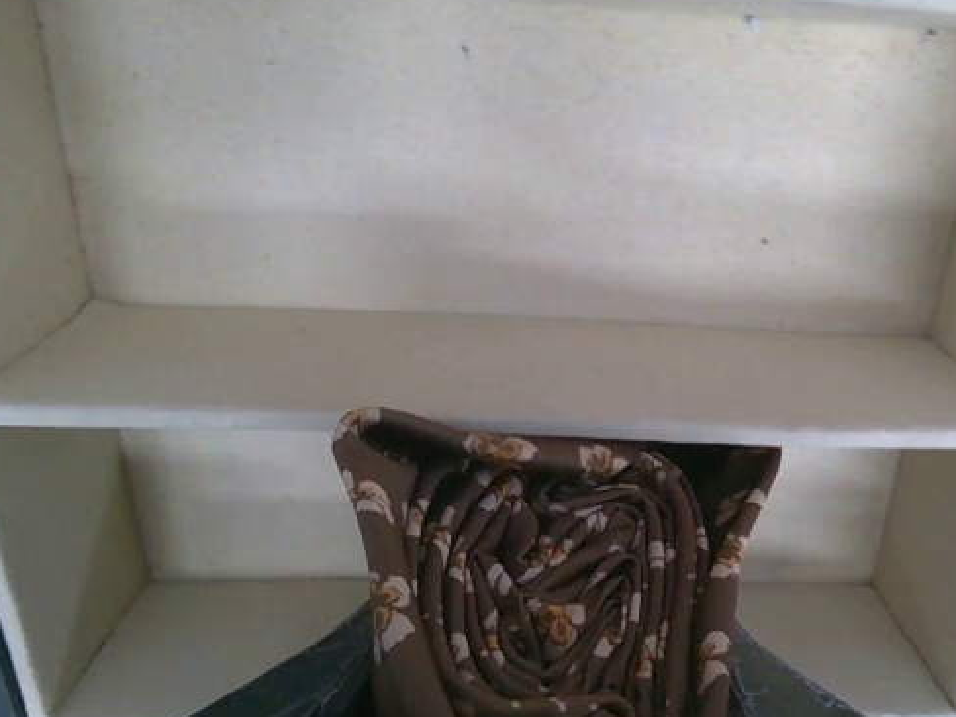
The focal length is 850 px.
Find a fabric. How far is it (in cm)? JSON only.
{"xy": [555, 547], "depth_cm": 10.8}
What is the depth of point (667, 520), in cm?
11.1
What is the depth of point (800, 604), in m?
0.18
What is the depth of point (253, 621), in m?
0.17
